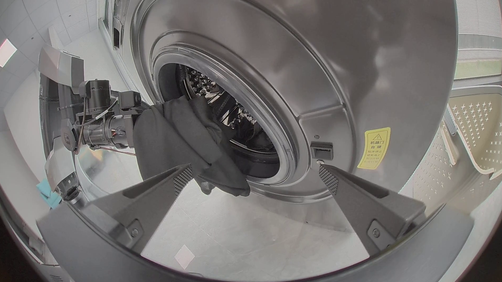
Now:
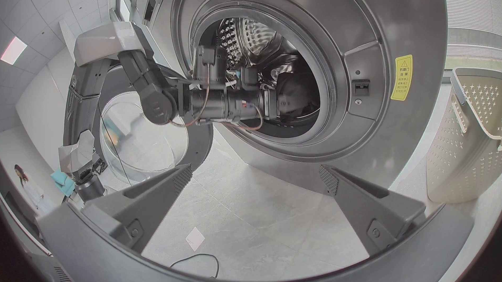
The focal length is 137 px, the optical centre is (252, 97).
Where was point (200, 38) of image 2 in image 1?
[159, 76]
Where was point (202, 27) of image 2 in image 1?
[157, 67]
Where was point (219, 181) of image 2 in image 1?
[199, 206]
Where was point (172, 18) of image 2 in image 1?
[134, 51]
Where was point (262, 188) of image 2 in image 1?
[241, 215]
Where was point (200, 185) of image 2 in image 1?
[180, 209]
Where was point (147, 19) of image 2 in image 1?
[117, 45]
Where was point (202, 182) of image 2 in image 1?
[182, 206]
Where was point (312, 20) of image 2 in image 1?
[258, 76]
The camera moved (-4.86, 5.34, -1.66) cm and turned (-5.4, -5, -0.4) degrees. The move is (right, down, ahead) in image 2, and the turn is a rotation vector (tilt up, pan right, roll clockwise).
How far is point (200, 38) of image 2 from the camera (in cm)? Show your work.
Same point in image 1: (159, 76)
Lens distortion: too large to triangulate
Estimated depth ≈ 24.3 cm
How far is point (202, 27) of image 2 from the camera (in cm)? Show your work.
Same point in image 1: (157, 67)
Lens distortion: too large to triangulate
Estimated depth ≈ 21.9 cm
